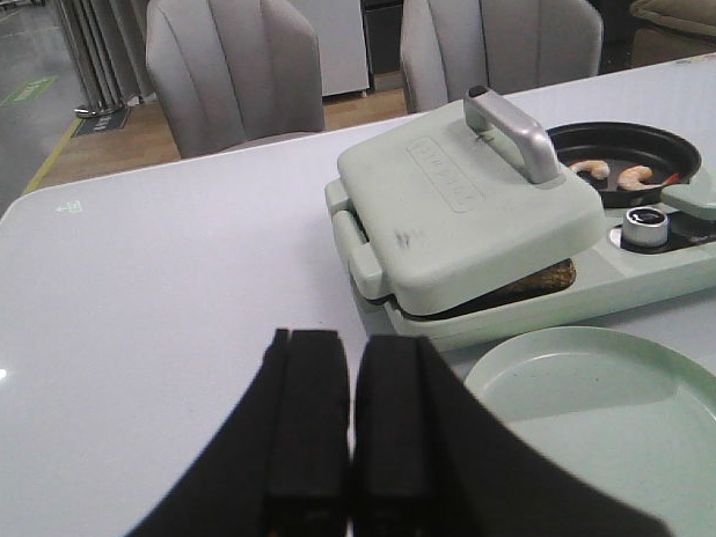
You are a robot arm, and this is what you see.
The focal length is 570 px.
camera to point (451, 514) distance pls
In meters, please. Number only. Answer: 0.072
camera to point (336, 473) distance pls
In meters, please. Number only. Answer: 0.078
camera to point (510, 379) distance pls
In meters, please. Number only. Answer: 0.434
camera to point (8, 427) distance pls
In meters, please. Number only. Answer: 0.468
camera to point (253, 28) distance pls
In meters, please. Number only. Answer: 1.602
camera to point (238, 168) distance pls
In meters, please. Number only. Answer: 0.845
